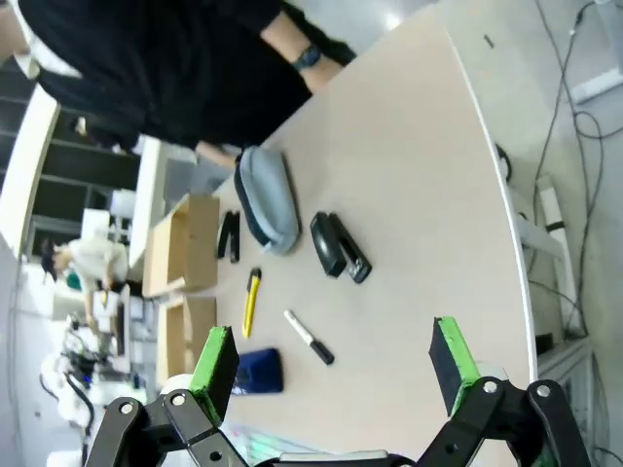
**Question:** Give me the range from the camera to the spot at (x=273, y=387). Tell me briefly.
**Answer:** Depth: 0.57 m.

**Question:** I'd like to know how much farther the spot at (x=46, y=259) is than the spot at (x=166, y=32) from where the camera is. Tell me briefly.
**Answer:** by 1.63 m

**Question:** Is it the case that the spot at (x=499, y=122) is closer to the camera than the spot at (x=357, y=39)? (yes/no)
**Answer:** yes

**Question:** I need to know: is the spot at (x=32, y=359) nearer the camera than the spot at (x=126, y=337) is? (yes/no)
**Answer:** no

